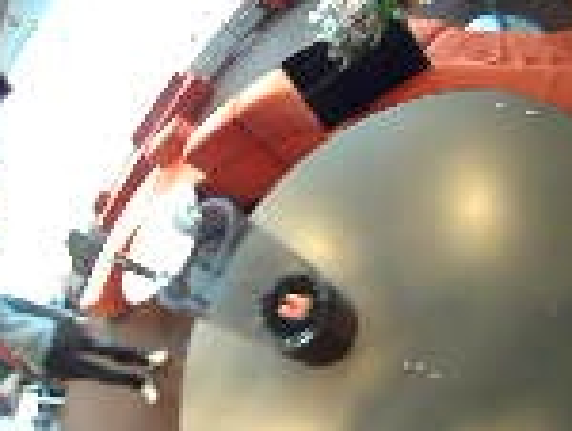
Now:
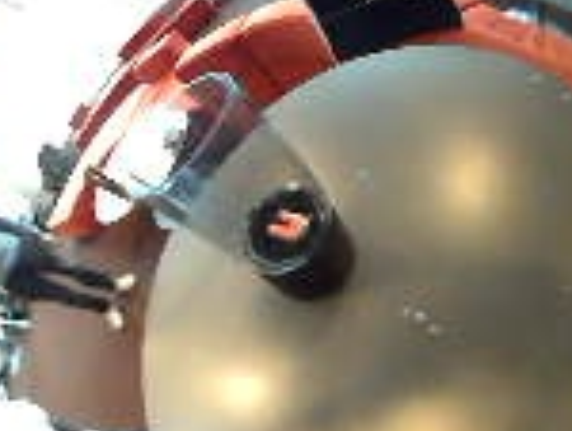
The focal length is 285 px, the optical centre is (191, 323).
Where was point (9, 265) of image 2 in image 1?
[46, 347]
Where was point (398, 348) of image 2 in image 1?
[407, 397]
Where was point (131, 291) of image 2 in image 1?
[163, 366]
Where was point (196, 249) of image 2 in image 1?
[219, 331]
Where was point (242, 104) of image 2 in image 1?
[240, 220]
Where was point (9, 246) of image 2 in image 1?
[45, 329]
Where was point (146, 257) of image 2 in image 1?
[176, 333]
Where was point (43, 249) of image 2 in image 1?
[78, 331]
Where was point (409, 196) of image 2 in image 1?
[400, 256]
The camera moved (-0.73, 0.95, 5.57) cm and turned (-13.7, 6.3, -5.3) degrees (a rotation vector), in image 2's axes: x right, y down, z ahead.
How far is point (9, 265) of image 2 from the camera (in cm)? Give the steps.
Same point in image 1: (46, 347)
Lens distortion: too large to triangulate
Depth ≈ 147.6 cm
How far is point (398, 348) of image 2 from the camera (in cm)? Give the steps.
Same point in image 1: (407, 397)
Lens distortion: too large to triangulate
Depth ≈ 26.2 cm
